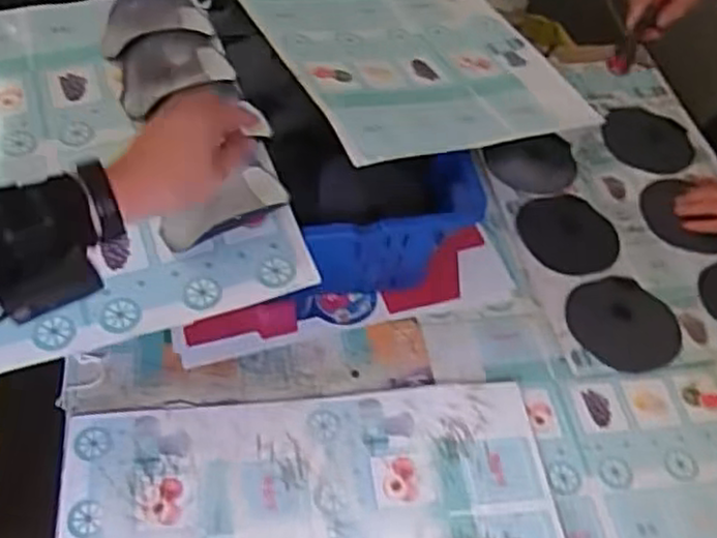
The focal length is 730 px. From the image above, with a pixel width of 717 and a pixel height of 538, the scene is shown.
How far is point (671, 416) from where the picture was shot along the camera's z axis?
0.936 m

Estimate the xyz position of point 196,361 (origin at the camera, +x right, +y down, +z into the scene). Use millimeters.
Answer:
(-201, 115, 898)

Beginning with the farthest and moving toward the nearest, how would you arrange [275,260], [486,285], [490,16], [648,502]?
[490,16], [486,285], [648,502], [275,260]

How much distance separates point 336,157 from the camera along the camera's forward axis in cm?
86.4

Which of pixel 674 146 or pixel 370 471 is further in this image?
pixel 674 146

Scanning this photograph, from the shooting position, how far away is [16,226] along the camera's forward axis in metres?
0.514

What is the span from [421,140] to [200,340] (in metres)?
0.373

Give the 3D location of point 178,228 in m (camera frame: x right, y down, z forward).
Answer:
(-0.204, -0.046, 0.819)

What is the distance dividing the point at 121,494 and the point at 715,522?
2.207 ft

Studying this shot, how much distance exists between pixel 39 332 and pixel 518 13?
3.013ft

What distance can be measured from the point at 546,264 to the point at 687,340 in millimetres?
207

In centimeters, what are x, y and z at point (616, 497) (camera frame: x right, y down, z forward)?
(29.6, 26.3, 86.0)

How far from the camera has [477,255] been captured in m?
1.057

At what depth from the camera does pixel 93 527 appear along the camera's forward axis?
76.1 cm

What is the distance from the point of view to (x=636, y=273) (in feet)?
3.465

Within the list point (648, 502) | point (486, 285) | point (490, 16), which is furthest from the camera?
point (490, 16)

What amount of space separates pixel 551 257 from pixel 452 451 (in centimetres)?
34.7

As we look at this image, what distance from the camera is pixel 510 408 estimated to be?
0.899 m

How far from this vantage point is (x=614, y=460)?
88.7 centimetres

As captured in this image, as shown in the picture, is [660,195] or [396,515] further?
[660,195]

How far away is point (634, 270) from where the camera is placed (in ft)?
3.475

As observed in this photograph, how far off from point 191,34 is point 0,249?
1.653 feet

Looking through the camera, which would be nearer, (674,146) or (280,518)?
(280,518)
